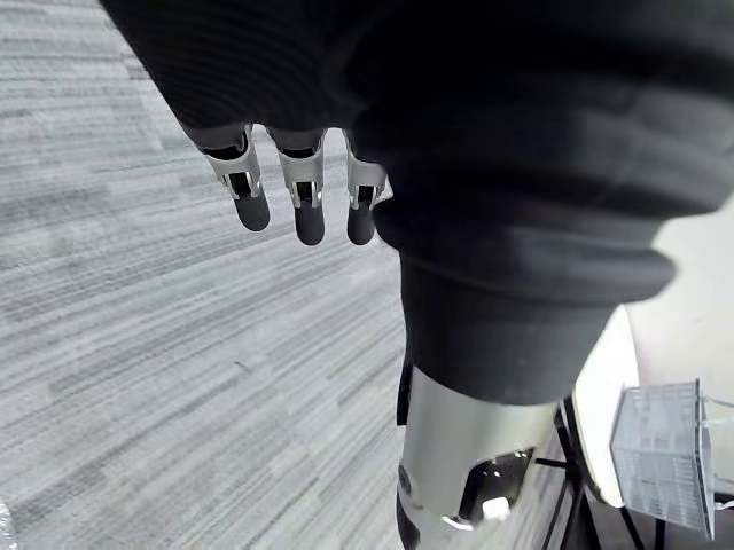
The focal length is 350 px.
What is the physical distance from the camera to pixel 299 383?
2.323 ft

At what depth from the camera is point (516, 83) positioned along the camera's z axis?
4.5 centimetres

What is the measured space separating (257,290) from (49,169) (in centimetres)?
33.8

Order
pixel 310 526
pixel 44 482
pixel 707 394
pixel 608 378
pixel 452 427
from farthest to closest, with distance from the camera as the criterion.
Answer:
pixel 707 394 > pixel 608 378 > pixel 310 526 > pixel 44 482 > pixel 452 427

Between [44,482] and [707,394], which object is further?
[707,394]

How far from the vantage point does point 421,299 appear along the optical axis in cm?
6.6

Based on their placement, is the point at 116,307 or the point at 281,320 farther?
the point at 281,320

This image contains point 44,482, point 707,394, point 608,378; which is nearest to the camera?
point 44,482

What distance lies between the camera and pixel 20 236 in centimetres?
45.2

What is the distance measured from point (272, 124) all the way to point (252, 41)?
26 mm

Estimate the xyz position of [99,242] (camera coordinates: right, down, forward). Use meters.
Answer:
(-0.401, -0.066, 0.507)

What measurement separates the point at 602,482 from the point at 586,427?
20.7cm

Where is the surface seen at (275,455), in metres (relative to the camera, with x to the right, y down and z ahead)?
(-0.186, 0.313, 0.651)

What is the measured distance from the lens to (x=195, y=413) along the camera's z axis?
1.855 ft

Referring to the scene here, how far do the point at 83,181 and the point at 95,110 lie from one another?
0.115 meters

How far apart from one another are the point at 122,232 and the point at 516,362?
626 millimetres

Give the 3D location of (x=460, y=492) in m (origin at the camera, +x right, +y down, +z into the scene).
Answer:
(0.018, 0.042, 0.073)

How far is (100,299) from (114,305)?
18 mm

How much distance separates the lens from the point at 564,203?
50 millimetres

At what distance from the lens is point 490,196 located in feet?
0.171

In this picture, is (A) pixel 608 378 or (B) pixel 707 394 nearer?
(A) pixel 608 378

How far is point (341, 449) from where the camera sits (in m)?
0.761

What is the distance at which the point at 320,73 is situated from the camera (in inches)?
2.44
